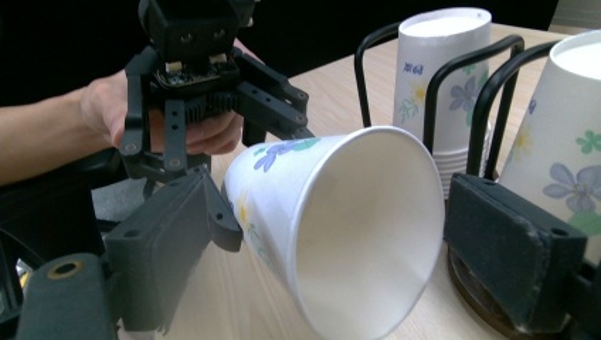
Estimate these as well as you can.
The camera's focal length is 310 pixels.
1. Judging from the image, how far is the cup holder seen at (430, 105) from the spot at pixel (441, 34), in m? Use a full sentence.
The actual distance between the cup holder seen at (430, 105) and the spot at pixel (441, 34) is close to 0.042 metres.
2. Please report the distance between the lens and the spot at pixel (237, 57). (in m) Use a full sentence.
From the viewpoint of this photo, the spot at pixel (237, 57) is 0.196 metres away.
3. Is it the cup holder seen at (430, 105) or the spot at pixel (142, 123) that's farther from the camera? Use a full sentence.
Of the cup holder seen at (430, 105) and the spot at pixel (142, 123), the one with the larger depth is the cup holder seen at (430, 105).
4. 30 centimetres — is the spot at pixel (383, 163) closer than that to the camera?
Yes
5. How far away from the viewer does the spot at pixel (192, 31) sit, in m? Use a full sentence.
The range from the camera to the spot at pixel (192, 31) is 0.152 metres.
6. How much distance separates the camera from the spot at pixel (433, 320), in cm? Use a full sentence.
The distance between the lens and the spot at pixel (433, 320) is 18.4 centimetres.
